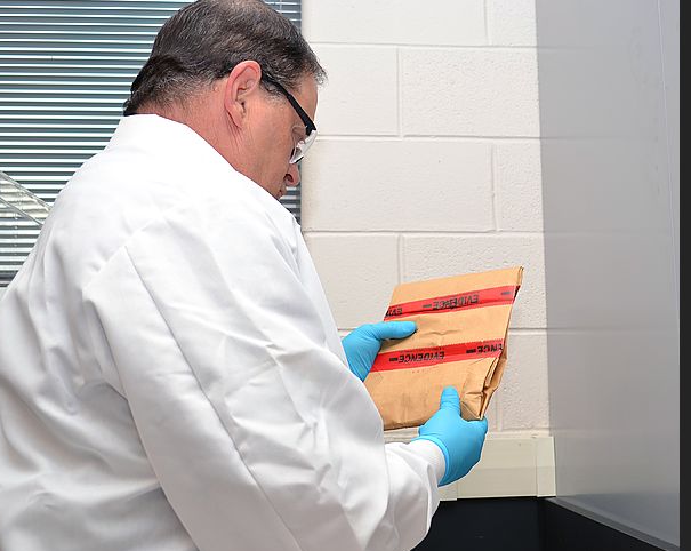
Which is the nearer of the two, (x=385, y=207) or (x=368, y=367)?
(x=368, y=367)

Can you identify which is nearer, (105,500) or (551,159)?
(105,500)

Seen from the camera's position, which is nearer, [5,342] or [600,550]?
[5,342]

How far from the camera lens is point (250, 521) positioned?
2.39ft

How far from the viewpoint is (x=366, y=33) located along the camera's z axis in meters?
1.90

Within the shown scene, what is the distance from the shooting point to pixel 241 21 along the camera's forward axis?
999mm

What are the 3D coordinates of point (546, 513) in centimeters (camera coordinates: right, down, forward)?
(42, 49, 172)

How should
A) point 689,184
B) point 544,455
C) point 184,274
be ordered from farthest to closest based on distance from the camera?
point 544,455 → point 689,184 → point 184,274

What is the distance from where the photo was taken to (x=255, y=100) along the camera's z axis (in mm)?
1000

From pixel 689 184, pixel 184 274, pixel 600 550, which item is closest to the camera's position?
pixel 184 274

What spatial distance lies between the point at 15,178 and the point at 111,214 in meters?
1.26

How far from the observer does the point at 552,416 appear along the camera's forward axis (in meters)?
1.80

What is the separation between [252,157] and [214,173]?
0.18 meters

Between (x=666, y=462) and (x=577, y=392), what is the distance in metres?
0.42

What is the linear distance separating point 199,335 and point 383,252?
3.68ft

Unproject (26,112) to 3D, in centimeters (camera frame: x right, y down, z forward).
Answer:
(-75, -39, 195)

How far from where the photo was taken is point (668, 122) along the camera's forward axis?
1232 millimetres

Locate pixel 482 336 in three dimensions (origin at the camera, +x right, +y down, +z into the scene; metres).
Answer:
(0.18, 0.08, 1.11)

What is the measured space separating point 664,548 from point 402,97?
3.67 feet

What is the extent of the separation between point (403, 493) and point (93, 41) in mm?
1565

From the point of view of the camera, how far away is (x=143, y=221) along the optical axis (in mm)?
780

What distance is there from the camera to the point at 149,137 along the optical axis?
0.89 m

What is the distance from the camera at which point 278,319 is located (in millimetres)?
759
